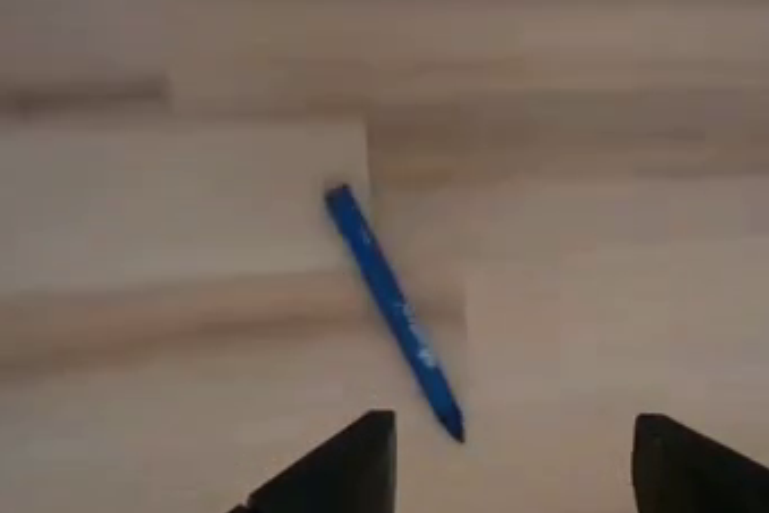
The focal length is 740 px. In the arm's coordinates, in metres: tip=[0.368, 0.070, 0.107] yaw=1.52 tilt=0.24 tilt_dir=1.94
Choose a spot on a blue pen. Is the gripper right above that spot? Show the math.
Blue pen: at (393, 305)
Going straight down, the gripper lands at: (405, 290)
Gap right in the picture ~ -0.004 m
Gap up in the picture ~ -0.004 m
Picture right, in the arm's axes = (cos(yaw), sin(yaw)) = (cos(1.52), sin(1.52)) = (0.051, 0.999)
Picture up, in the arm's axes = (-sin(yaw), cos(yaw)) = (-0.999, 0.051)
Move = gap right * picture right + gap up * picture up = -0.004 * (0.051, 0.999) + (-0.004) * (-0.999, 0.051) = (0.004, -0.004) m
Goal = tip + move = (0.368, 0.070) + (0.004, -0.004) = (0.372, 0.066) m
Length of the move = sqrt(0.004**2 + (-0.004)**2) = 0.006 m
Lined up (within 0.02 m)? 0.006 < 0.02, so yes
